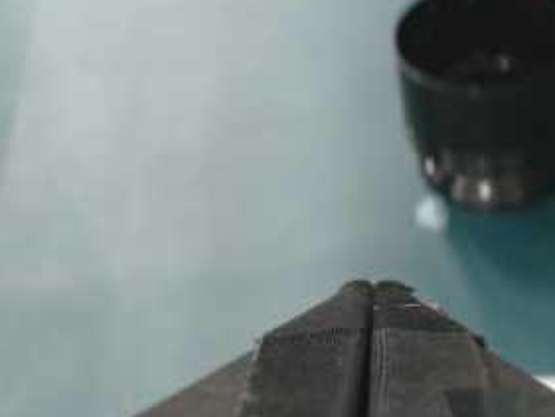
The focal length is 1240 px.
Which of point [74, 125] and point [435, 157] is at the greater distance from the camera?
point [74, 125]
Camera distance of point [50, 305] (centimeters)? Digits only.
50.1
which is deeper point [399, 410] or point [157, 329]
point [157, 329]
